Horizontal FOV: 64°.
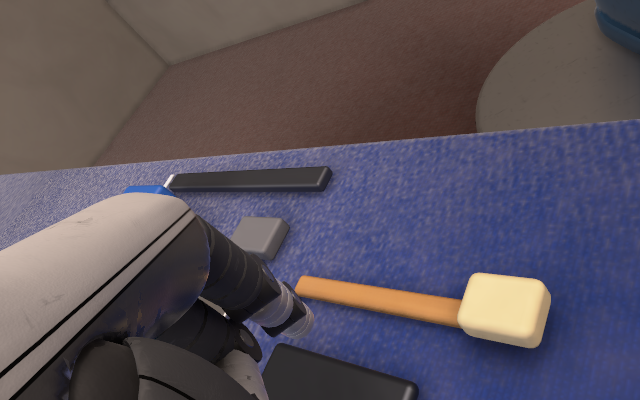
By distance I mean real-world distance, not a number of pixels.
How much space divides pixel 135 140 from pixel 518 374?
3237mm

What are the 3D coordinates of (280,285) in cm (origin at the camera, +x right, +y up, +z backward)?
(-1.8, -4.0, -24.0)

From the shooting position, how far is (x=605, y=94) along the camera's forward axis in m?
0.947

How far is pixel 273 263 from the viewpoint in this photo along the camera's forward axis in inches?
18.95

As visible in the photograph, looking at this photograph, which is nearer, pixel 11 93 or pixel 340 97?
pixel 340 97

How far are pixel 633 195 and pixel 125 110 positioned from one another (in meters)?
3.643

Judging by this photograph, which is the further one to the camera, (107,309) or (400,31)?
(400,31)

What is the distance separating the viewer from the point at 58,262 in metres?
0.104

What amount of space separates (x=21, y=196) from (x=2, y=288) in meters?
1.195

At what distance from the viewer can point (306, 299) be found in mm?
427

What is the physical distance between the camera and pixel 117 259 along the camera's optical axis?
0.117 metres

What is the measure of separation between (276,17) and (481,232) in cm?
275.5

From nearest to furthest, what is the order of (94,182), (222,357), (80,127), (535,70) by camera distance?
1. (222,357)
2. (94,182)
3. (535,70)
4. (80,127)

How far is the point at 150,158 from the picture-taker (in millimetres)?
2900

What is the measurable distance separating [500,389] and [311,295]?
0.545 feet

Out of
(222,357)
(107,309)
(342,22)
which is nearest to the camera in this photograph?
(107,309)

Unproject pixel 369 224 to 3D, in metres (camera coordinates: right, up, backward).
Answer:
(0.042, -0.021, -0.439)

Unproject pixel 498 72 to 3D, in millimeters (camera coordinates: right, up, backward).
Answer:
(400, 286, -1157)

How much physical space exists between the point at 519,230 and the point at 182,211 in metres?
0.260

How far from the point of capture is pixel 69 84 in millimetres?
3296

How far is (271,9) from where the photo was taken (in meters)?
2.854

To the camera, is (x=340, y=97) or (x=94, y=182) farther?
(x=340, y=97)

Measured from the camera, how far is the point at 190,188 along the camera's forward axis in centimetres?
65.2
